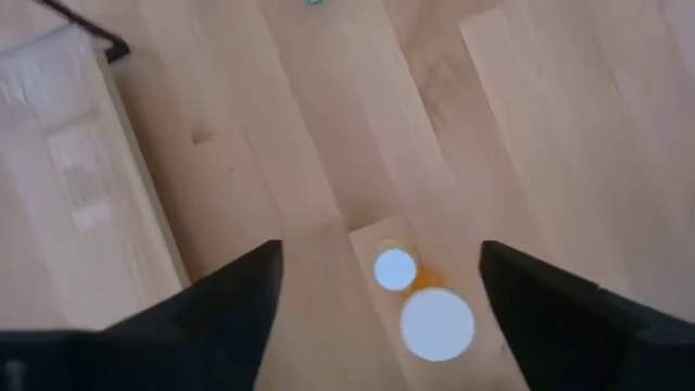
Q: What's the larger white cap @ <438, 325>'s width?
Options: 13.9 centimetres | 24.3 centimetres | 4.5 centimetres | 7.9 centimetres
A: 4.5 centimetres
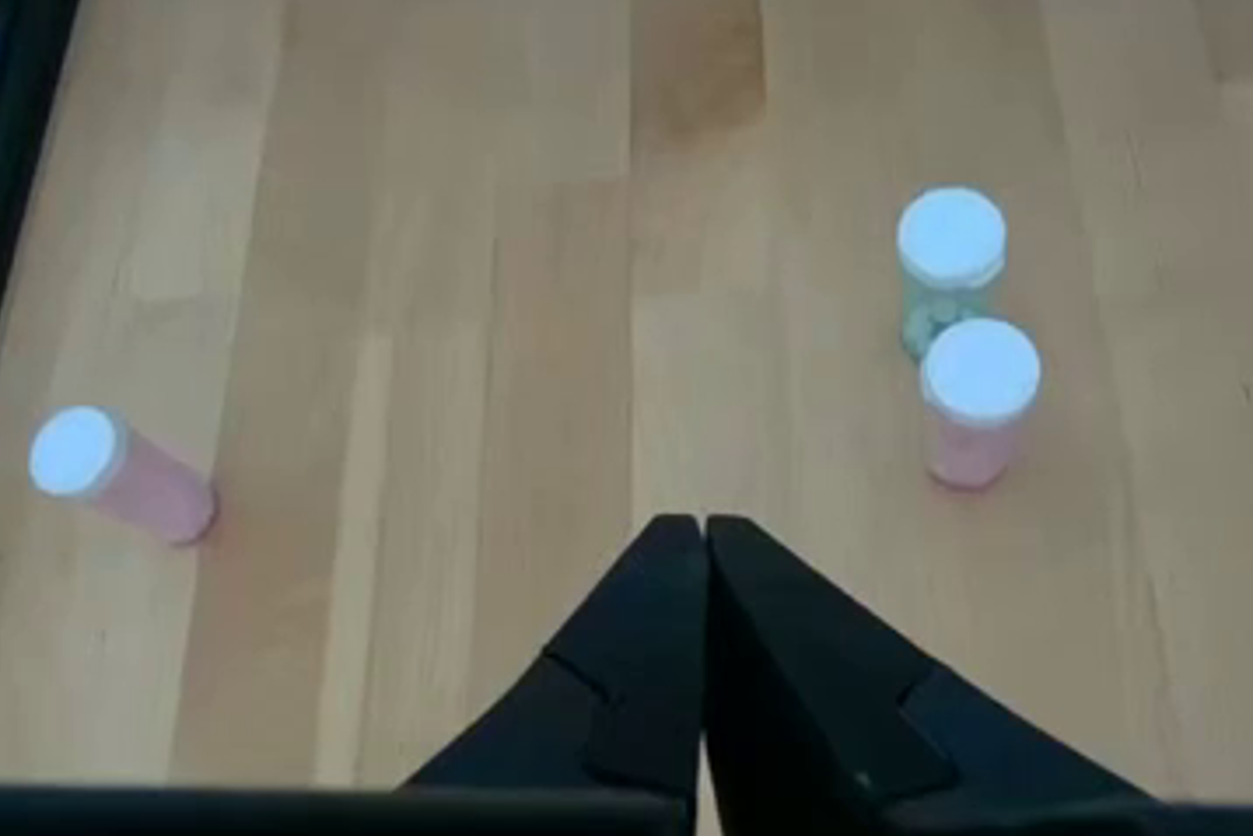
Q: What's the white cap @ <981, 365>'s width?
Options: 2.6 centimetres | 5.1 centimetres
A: 2.6 centimetres
